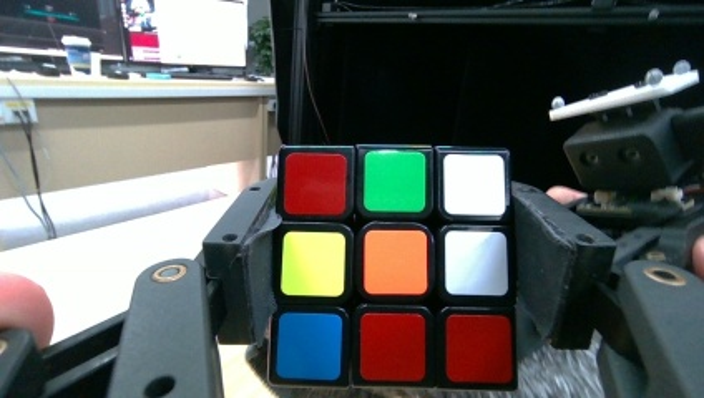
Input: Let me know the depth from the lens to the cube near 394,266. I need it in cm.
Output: ~9.0 cm.
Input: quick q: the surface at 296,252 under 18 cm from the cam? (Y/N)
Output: Y.
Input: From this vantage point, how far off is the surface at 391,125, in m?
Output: ~1.544 m.
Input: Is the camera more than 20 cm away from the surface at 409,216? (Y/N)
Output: N.
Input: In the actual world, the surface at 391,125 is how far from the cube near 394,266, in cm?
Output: ~149.9 cm.
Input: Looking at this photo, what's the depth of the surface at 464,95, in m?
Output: ~1.321 m.
